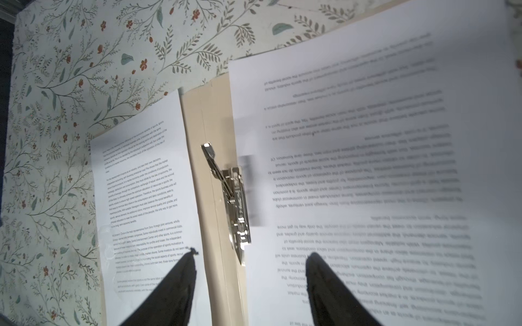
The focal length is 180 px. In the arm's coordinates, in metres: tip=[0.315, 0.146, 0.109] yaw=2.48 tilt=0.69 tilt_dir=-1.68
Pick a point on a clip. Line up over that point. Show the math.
Clip: at (231, 178)
Where the gripper would land: (288, 223)
Offset right in the picture ≈ -0.055 m
Offset up in the picture ≈ 0.042 m
Picture right, in the arm's axes = (cos(yaw), sin(yaw)) = (cos(2.48), sin(2.48)) = (-0.789, 0.614)
Picture up, in the arm's axes = (-sin(yaw), cos(yaw)) = (-0.614, -0.789)
Move = offset right · picture right + offset up · picture up = -0.055 · (-0.789, 0.614) + 0.042 · (-0.614, -0.789) = (0.018, -0.067) m
Goal = tip + move = (0.315, 0.146) + (0.018, -0.067) = (0.333, 0.079) m
Distance to move = √(0.018² + (-0.067)²) = 0.069 m
Lined up already (within 0.02 m)? 0.069 ≥ 0.02, so no
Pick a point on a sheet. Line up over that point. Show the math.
Sheet: at (378, 114)
Where the gripper would land: (288, 223)
Offset right in the picture ≈ 0.081 m
Offset up in the picture ≈ 0.092 m
Picture right, in the arm's axes = (cos(yaw), sin(yaw)) = (cos(2.48), sin(2.48)) = (-0.789, 0.614)
Picture up, in the arm's axes = (-sin(yaw), cos(yaw)) = (-0.614, -0.789)
Move = offset right · picture right + offset up · picture up = 0.081 · (-0.789, 0.614) + 0.092 · (-0.614, -0.789) = (-0.120, -0.023) m
Goal = tip + move = (0.315, 0.146) + (-0.120, -0.023) = (0.195, 0.123) m
Distance to move = √((-0.120)² + (-0.023)²) = 0.122 m
Lined up already (within 0.02 m)? 0.122 ≥ 0.02, so no
